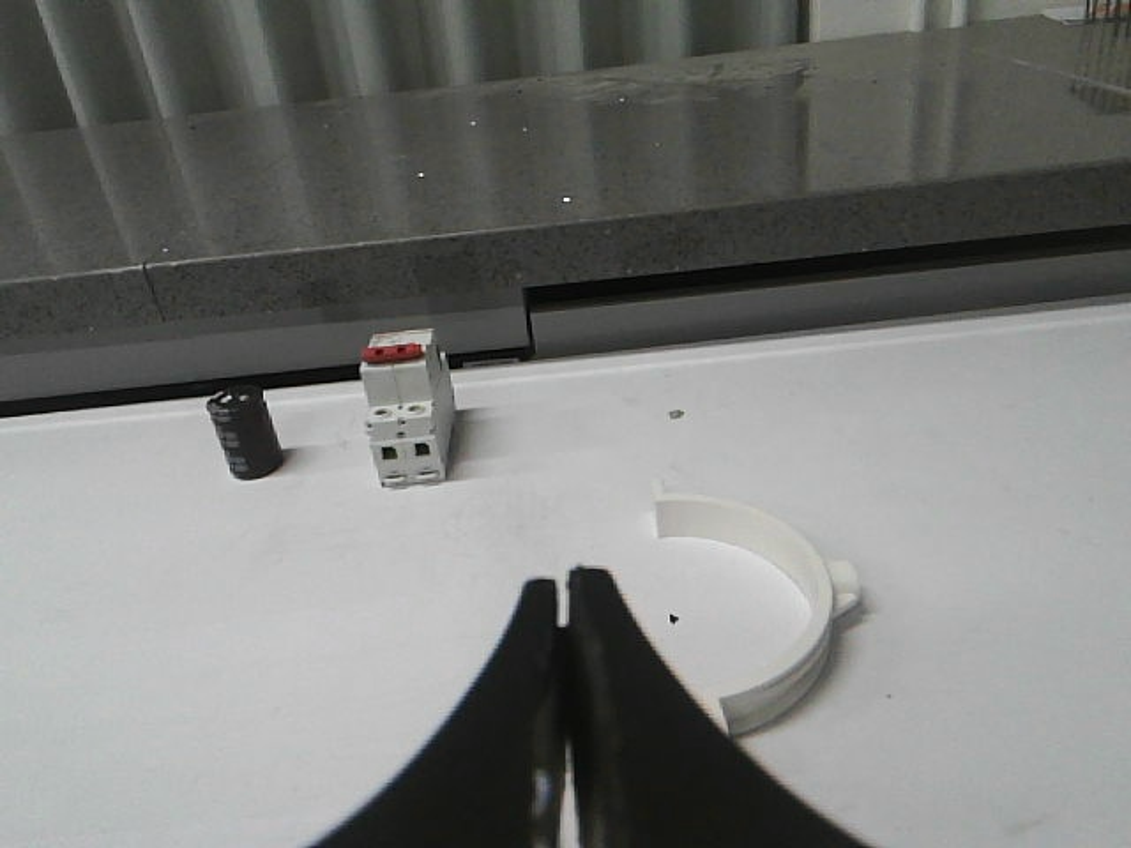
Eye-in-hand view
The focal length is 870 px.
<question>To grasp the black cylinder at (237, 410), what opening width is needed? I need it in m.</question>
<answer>0.029 m</answer>
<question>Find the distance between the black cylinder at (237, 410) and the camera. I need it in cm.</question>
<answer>47.5 cm</answer>
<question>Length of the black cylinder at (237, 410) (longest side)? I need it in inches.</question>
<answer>2.0 in</answer>
